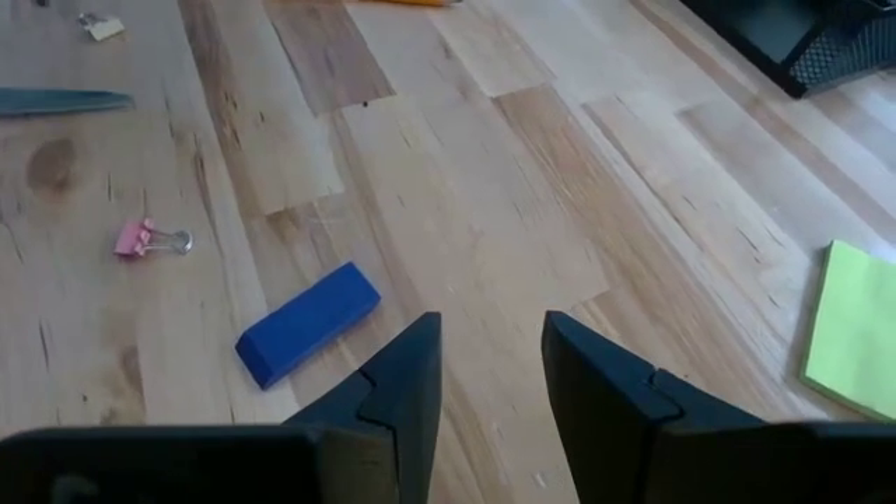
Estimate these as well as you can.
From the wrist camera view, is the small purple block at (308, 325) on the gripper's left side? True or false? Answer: true
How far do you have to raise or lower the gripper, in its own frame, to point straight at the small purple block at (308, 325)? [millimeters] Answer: 23 mm down
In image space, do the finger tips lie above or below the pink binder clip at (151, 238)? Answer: below
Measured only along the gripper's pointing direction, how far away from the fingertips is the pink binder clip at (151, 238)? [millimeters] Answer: 72 mm
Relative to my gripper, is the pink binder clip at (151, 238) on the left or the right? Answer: left
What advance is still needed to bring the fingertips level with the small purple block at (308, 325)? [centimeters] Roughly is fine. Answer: 4 cm
